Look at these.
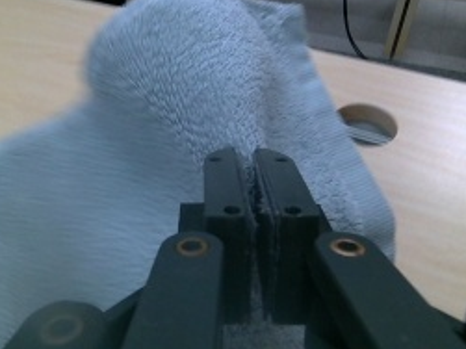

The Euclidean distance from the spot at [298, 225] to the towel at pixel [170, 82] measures 8.8 cm.
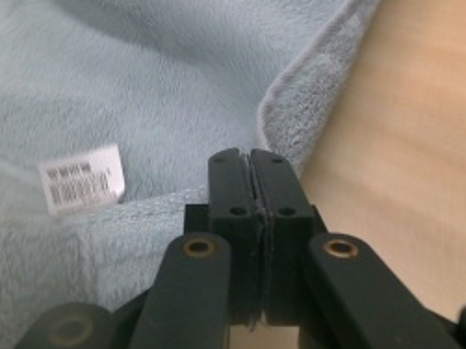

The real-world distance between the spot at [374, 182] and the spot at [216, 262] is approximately 12.1 cm.
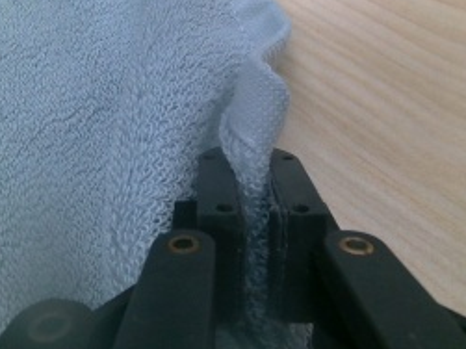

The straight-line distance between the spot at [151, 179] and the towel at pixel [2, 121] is 8.5 cm.
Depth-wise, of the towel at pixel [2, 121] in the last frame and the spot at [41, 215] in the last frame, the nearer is the spot at [41, 215] in the last frame.
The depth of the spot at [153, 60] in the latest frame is 13.7 cm.
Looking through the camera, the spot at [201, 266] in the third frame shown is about 6.5 cm away.
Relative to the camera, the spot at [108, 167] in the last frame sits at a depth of 12.8 cm.
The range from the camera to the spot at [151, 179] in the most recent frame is 10.5 cm.
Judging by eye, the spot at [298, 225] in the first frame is 7.9 cm from the camera.
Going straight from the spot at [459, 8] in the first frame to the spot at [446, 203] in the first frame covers 132.3 cm.
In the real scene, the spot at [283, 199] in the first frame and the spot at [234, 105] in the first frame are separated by 5.5 cm, point to point.
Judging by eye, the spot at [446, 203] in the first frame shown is 27.6 cm from the camera.
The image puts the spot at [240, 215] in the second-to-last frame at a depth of 7.9 cm.
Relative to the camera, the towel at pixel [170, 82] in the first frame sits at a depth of 14.6 cm.
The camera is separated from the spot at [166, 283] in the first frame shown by 6.1 cm.
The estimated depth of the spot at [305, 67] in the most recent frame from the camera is 14.2 cm.
